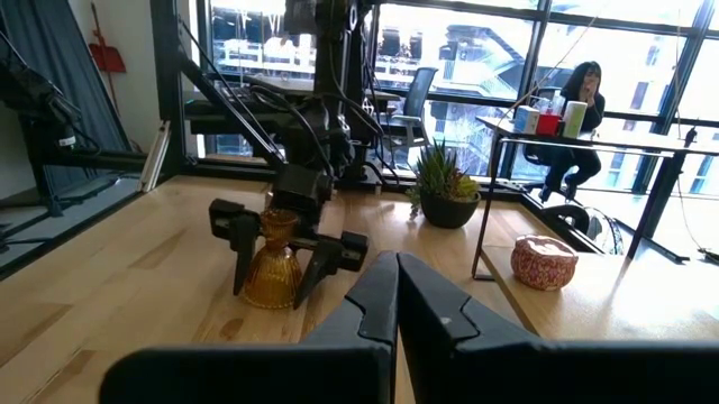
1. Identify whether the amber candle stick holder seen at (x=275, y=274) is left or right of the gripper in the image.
left
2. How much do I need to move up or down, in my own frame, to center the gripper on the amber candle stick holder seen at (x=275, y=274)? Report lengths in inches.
down 5.9 inches
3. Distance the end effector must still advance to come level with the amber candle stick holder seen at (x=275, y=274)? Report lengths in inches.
approx. 9.3 inches
